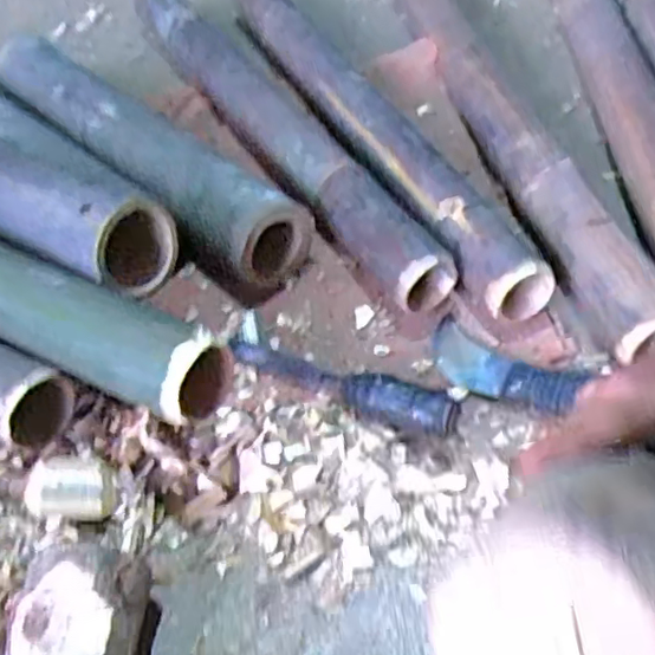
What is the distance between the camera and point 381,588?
1.569ft

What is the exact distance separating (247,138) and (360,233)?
21.1cm

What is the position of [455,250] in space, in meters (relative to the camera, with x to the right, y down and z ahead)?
(0.103, -0.062, 0.603)

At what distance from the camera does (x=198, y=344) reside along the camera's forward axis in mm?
462

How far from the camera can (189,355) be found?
457mm

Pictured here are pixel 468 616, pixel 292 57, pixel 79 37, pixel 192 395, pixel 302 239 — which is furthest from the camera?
pixel 79 37

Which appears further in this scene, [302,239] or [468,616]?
[302,239]

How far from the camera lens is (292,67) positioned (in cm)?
81.9

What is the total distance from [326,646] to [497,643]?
0.949 feet

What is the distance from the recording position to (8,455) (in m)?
0.537

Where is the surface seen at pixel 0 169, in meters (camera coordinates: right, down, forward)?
(-0.265, -0.128, 0.609)

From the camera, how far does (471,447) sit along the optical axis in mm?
541

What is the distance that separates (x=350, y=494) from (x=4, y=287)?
28.0 cm

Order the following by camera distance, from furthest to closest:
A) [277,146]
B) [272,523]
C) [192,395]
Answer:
[277,146] → [272,523] → [192,395]

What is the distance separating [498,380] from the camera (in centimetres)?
55.9

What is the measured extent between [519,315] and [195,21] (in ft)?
1.930

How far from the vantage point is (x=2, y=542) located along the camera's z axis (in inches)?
19.43

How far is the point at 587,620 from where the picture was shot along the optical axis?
18.5 cm

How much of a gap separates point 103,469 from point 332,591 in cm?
18.3

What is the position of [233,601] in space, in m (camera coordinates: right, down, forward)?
(-0.061, 0.179, 0.483)

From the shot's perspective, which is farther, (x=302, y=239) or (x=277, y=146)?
(x=277, y=146)

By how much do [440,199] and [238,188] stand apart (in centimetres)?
16.9

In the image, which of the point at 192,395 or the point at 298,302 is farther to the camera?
the point at 298,302
